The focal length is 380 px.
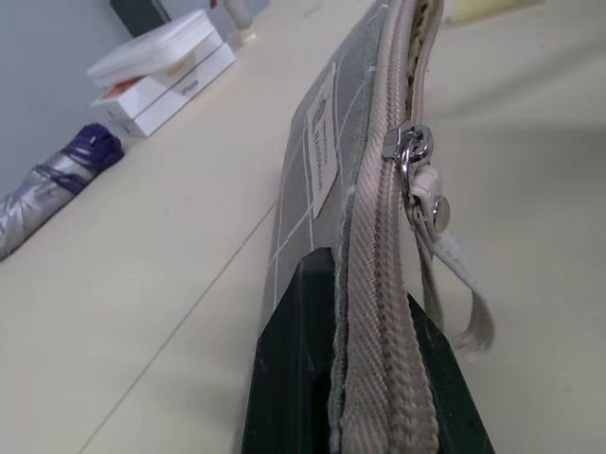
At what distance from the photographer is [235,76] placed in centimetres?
48.8

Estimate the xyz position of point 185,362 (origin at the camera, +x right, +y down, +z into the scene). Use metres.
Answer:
(-0.058, 0.067, 0.184)

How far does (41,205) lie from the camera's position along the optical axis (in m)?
0.422

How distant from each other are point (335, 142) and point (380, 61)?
0.084ft

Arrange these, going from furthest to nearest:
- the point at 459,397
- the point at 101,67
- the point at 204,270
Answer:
the point at 101,67, the point at 204,270, the point at 459,397

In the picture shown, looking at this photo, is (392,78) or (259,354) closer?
(259,354)

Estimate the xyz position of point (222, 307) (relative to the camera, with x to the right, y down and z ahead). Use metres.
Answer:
(-0.043, 0.043, 0.200)

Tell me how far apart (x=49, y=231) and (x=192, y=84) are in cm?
25.3

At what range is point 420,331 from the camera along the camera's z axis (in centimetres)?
6.4

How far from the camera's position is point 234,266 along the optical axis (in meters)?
0.221

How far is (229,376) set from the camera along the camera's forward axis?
16.3cm

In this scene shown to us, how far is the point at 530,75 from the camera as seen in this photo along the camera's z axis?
0.218m

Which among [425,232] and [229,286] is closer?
[425,232]

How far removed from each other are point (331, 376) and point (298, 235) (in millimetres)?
76

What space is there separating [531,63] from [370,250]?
0.229 m

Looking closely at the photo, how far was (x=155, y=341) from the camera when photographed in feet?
0.671

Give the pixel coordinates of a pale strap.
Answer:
(455, 284)

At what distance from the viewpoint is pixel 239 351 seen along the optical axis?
17.2 centimetres
